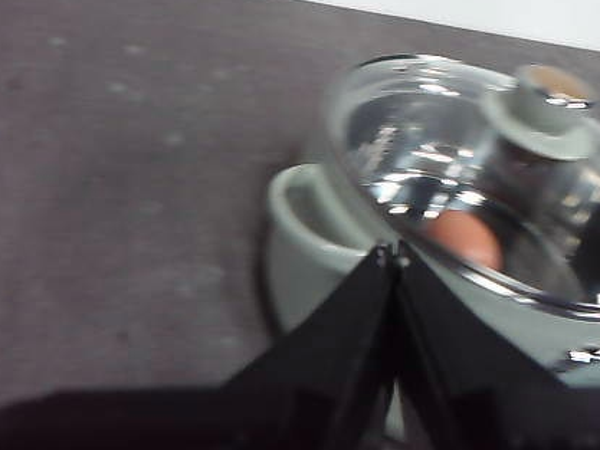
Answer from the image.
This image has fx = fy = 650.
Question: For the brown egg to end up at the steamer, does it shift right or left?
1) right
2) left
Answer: 2)

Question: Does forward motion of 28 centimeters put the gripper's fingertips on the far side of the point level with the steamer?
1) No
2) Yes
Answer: 2)

